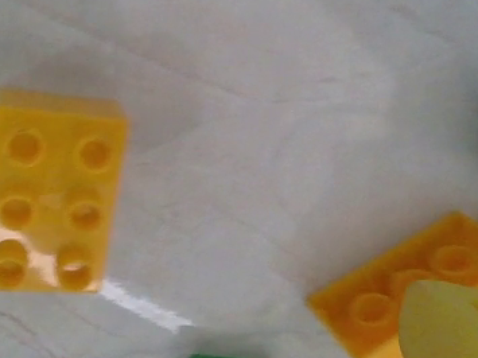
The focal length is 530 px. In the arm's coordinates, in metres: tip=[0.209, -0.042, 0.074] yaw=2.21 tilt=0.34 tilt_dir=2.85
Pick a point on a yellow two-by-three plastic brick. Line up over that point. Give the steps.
Yellow two-by-three plastic brick: at (46, 191)
Where the gripper would land: (121, 211)
Gap right in the picture ≈ -0.018 m
Gap up in the picture ≈ 0.007 m
Picture right, in the arm's axes = (cos(yaw), sin(yaw)) = (cos(2.21), sin(2.21)) = (-0.597, 0.803)
Picture up, in the arm's axes = (-sin(yaw), cos(yaw)) = (-0.803, -0.597)
Move = gap right · picture right + gap up · picture up = -0.018 · (-0.597, 0.803) + 0.007 · (-0.803, -0.597) = (0.005, -0.019) m
New position = tip + move = (0.209, -0.042) + (0.005, -0.019) = (0.214, -0.061) m
Length of the move = √(0.005² + (-0.019)²) = 0.01965 m
Lined up before moving (within 0.02 m)? 0.01965 < 0.02, so yes
